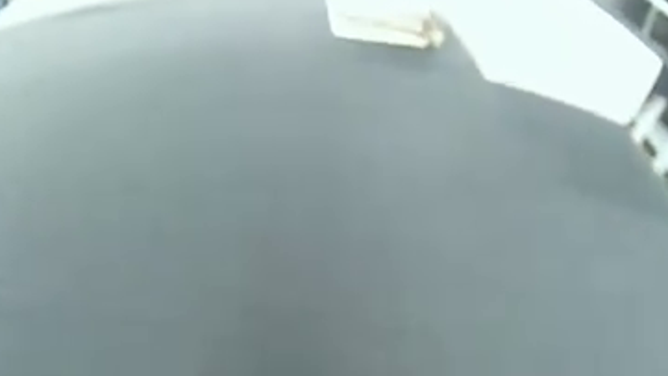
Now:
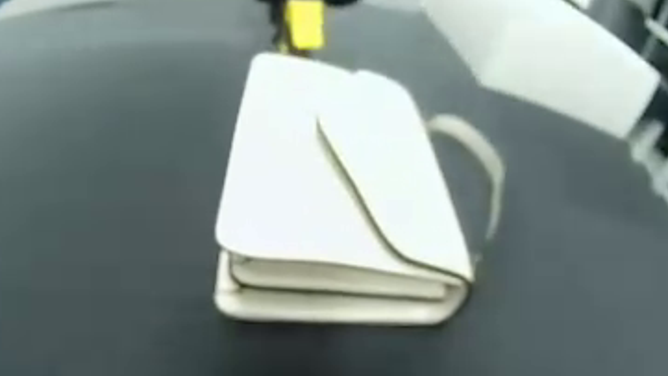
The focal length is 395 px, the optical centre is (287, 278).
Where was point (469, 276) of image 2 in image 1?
moved
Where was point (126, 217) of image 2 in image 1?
[150, 233]
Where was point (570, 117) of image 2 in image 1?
[573, 103]
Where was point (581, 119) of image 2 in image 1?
[584, 105]
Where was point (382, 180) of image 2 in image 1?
moved
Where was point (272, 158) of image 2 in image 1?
moved
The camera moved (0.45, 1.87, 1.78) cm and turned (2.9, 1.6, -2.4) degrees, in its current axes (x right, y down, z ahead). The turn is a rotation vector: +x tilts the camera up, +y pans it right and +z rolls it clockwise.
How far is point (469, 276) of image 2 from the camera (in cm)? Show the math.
Match in image 1: it moved, so can't triangulate
Estimated depth ~ 18.4 cm
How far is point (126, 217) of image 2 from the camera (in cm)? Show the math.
Match in image 1: (150, 233)
Lens distortion: too large to triangulate
Estimated depth ~ 24.9 cm
